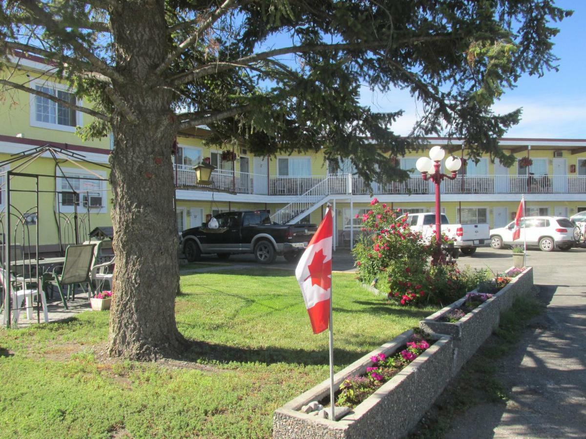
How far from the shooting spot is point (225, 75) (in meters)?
7.55

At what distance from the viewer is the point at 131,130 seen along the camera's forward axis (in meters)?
5.09

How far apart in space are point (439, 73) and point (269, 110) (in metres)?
3.17

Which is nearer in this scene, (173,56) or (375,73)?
(173,56)

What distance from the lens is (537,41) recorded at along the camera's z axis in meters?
5.88

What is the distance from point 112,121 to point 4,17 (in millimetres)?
1399

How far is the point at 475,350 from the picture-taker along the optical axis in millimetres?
6137

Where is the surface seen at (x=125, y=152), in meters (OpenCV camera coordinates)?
(-1.91, -0.77, 5.07)

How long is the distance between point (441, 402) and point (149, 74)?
4.84m

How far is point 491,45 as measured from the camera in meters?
5.18

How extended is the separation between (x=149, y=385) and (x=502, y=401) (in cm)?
361

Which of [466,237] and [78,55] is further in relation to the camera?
[466,237]

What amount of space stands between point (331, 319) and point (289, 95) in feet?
9.82

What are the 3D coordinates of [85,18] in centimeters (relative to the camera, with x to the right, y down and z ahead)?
(-211, -204, 452)

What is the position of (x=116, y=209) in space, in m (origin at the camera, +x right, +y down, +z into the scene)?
(-2.01, -0.11, 5.06)

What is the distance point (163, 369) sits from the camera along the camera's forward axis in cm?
469

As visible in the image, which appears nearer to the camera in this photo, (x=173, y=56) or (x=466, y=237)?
(x=173, y=56)

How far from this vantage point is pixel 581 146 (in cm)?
2761

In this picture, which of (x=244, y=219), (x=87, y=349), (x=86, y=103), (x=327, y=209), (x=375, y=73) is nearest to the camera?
(x=327, y=209)

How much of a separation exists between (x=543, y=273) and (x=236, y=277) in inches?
378

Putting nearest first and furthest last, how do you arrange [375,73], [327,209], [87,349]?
[327,209]
[87,349]
[375,73]

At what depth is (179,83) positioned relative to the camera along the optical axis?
18.3ft

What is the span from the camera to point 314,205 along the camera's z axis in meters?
22.4
